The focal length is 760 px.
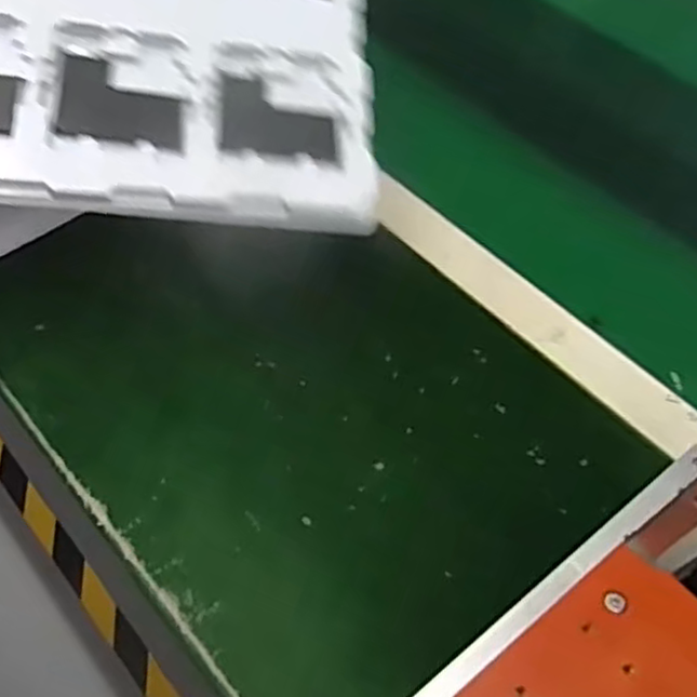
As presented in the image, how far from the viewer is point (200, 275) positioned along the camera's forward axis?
53.3 centimetres

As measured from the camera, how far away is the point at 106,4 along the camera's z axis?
1.551ft

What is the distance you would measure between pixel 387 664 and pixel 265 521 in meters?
0.105

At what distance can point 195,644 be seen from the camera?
1.328 ft

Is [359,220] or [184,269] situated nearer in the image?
[359,220]

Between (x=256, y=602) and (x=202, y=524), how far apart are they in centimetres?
5.6

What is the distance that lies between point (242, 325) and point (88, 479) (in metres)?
0.149

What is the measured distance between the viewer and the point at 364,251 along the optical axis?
56.5 cm

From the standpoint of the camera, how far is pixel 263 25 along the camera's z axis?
19.55 inches

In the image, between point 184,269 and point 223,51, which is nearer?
point 223,51

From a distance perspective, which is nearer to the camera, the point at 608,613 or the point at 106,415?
the point at 608,613

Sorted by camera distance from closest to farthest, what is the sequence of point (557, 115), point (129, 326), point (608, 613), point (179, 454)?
point (608, 613) < point (179, 454) < point (129, 326) < point (557, 115)

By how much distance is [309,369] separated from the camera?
1.682ft

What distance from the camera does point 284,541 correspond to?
0.446 m

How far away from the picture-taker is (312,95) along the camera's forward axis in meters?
0.498

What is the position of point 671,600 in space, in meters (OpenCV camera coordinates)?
(0.130, 0.105, 0.331)

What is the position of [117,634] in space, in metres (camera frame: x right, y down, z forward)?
(-0.342, 0.422, 1.058)

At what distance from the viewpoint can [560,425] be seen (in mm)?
505

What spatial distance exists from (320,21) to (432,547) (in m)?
0.346

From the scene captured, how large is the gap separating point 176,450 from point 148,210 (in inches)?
5.90

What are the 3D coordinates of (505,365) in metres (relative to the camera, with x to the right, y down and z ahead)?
(0.100, 0.013, 0.527)

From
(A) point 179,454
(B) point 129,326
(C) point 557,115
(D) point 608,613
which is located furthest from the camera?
(C) point 557,115

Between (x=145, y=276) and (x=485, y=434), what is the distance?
0.258m
